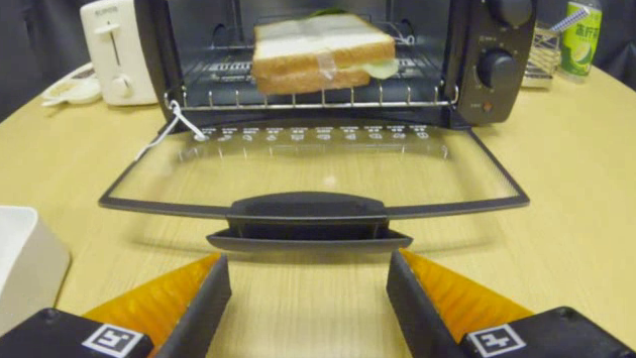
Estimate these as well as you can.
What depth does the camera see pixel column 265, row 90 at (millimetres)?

approx. 220 millimetres

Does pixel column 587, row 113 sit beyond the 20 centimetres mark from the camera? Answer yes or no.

yes

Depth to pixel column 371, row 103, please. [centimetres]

approx. 26.9 centimetres

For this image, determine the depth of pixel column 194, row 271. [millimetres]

approx. 133 millimetres

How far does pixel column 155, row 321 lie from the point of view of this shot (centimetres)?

approx. 9.1 centimetres

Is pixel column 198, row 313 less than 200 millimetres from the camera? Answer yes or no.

yes

